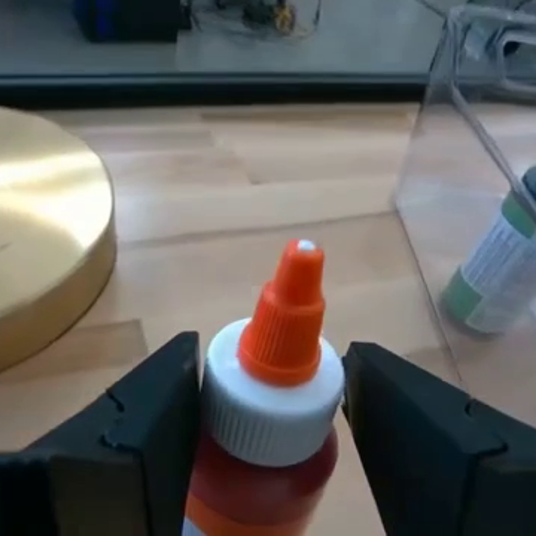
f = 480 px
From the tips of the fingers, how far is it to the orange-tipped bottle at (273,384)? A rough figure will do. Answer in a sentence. The gap between the jaw tips and the orange-tipped bottle at (273,384) is about 2cm.
